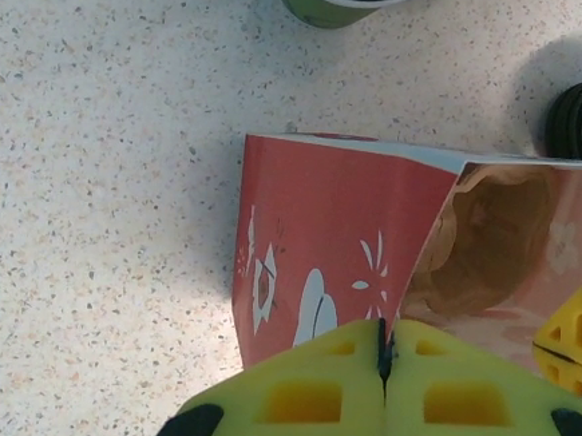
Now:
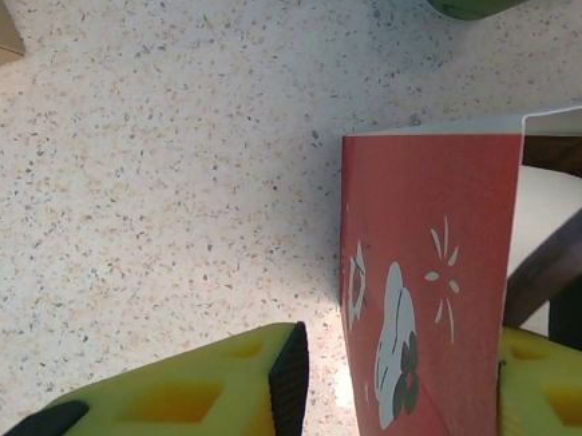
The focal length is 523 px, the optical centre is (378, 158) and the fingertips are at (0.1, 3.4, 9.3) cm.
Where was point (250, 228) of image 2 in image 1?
[133, 250]
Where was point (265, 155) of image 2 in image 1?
[142, 176]
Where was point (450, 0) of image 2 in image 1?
[309, 12]
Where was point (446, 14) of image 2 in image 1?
[310, 24]
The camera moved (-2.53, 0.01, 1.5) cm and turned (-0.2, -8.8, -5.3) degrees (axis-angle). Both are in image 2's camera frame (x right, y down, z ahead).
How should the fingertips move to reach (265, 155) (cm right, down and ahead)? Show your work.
Same point in image 1: (142, 176)
Lens distortion: small
With the camera's turn undone = (142, 176) rotated by (0.2, 8.8, 5.3) degrees = (232, 156)
Shift in x = 232 - 265 = -33 px
Pixels from centre = 232 - 378 = -146 px
Depth = (focal length * move right - pixels from centre * move ahead) / shift = (523 * (-2.53) - (-146) * 1.5) / (-33) = (-1323.19 - (-219)) / (-33) = -1104.19 / (-33) = 33.5 cm
Right of the camera = (x - centre x) * depth / focal length = (265 - 378) * 33.5 / 523 = -7.2 cm
Down from the camera = (y - centre y) * depth / focal length = (155 - 158) * 33.5 / 523 = -0.2 cm
From the fingertips = (right, down, depth) - fingertips = (-7.2, -0.2, 33.5) - (0.1, 3.4, 9.3) = (-7.3, -3.6, 24.2) cm
If I closed now, would that point be between the fingertips? no
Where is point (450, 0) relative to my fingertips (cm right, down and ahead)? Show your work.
Same point in image 1: (309, 12)
Lens distortion: small
With the camera's turn undone = (309, 12) rotated by (0.2, 8.8, 5.3) degrees = (403, 9)
Shift in x = 403 - 450 = -47 px
Pixels from centre = 403 - 378 = 25 px
Depth = (focal length * move right - pixels from centre * move ahead) / shift = (523 * (-2.53) - 25 * 1.5) / (-47) = (-1323.19 - 37.5) / (-47) = -1360.69 / (-47) = 29.0 cm
Right of the camera = (x - centre x) * depth / focal length = (450 - 378) * 29.0 / 523 = 4.0 cm
Down from the camera = (y - centre y) * depth / focal length = (0 - 158) * 29.0 / 523 = -8.8 cm
From the fingertips = (right, down, depth) - fingertips = (4.0, -8.8, 29.0) - (0.1, 3.4, 9.3) = (3.9, -12.2, 19.7) cm
If I closed now, would that point be between the fingertips? no
